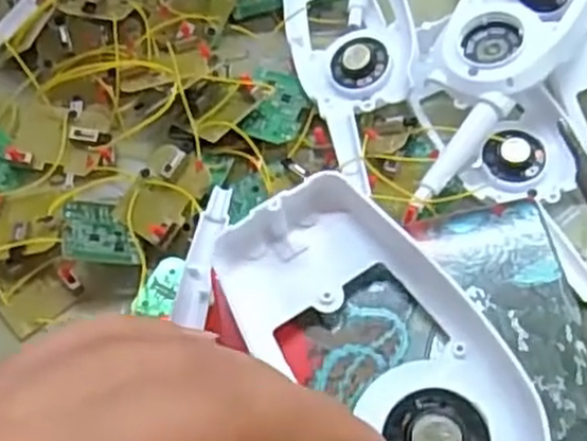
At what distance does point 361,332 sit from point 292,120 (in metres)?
0.160

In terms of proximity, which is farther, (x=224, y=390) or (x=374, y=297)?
(x=374, y=297)

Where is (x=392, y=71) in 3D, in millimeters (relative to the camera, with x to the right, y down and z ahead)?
(46, -70, 365)

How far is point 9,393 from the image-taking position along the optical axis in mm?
140

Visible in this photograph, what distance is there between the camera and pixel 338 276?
0.237 meters

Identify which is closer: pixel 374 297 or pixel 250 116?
pixel 374 297

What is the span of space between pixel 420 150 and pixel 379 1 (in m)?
0.091

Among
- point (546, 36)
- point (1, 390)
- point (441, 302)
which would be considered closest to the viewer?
point (1, 390)

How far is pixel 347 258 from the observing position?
239mm

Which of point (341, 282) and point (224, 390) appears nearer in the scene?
point (224, 390)

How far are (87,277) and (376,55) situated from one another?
167mm

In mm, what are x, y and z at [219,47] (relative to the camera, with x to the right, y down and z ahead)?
(-39, -91, 414)

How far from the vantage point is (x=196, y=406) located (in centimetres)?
13.7

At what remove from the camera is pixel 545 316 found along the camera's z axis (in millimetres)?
229

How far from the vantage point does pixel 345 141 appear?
0.347m

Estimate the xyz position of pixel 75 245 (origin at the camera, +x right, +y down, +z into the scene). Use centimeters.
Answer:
(-9.2, 1.0, 33.7)

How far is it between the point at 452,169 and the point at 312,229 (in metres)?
0.122

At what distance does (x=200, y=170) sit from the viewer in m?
0.352

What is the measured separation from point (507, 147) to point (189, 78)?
5.91 inches

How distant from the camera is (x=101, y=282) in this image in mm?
358

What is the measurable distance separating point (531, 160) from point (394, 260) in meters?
0.145

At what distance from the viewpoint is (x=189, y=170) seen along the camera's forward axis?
1.159 ft

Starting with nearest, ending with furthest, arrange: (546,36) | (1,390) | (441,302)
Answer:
(1,390) → (441,302) → (546,36)
